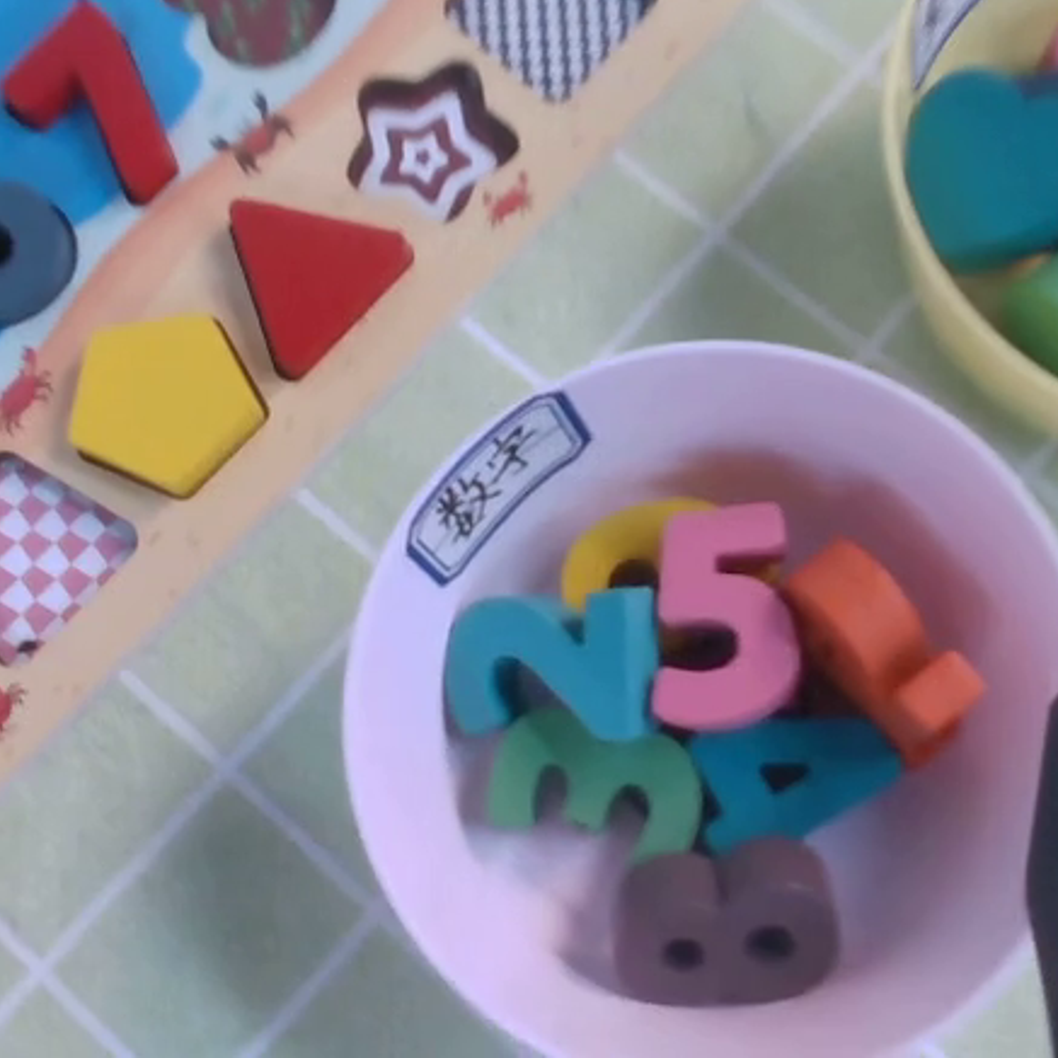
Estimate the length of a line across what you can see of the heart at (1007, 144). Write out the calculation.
Real size ≈ 3.4 cm
Opposite edges: (1007, 76), (1007, 265)
Size in the image = 265 - 76 = 189 px
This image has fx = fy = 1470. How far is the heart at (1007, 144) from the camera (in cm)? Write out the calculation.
Distance from the camera = focal length * real size / size in the image = 1470 * 3.4 / 189 = 26.4 cm
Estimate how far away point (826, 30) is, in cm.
31.6
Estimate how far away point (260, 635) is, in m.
0.289
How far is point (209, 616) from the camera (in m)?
0.290
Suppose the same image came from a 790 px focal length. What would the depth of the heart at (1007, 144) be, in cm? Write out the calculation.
Distance from the camera = focal length * real size / size in the image = 790 * 3.4 / 189 = 14.2 cm
